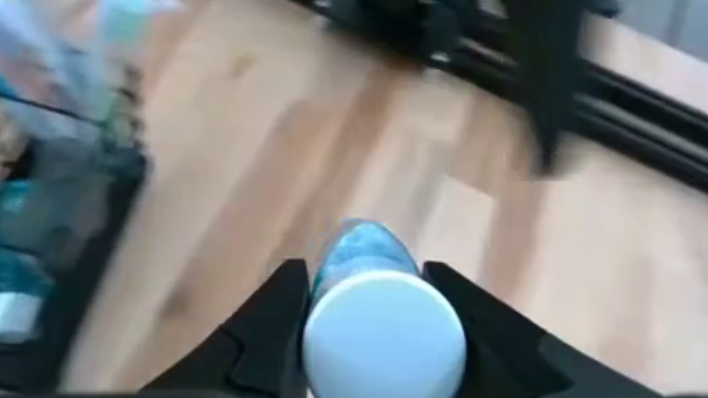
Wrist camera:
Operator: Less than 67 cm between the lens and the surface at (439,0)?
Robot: Yes
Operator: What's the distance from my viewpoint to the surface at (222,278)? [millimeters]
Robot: 339 mm
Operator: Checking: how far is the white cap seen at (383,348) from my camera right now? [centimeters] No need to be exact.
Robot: 8 cm
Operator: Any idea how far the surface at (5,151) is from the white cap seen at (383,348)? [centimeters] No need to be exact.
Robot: 35 cm
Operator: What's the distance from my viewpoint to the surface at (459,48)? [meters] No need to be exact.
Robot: 0.48 m
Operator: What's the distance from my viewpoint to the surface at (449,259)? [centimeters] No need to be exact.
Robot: 39 cm
